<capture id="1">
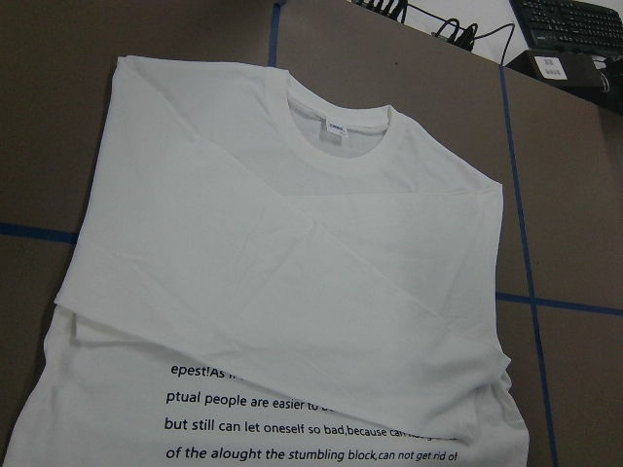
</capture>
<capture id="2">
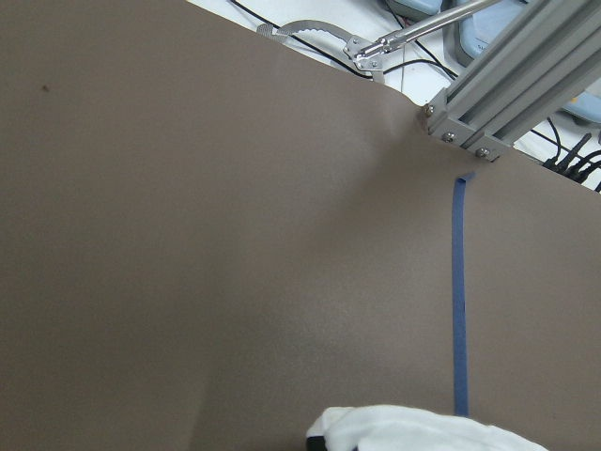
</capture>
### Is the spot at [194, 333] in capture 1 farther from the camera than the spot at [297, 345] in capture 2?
yes

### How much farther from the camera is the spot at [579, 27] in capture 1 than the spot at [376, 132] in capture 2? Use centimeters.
78.1 centimeters

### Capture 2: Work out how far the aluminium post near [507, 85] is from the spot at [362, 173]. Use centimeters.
11.3 centimeters

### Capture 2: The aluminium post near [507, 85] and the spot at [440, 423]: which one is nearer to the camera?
the spot at [440, 423]

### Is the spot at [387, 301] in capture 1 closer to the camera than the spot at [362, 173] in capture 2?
no

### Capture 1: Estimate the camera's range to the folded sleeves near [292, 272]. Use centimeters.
47.8 centimeters

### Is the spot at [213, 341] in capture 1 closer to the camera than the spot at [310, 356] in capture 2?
no

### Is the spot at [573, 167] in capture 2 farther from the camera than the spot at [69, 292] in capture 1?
yes

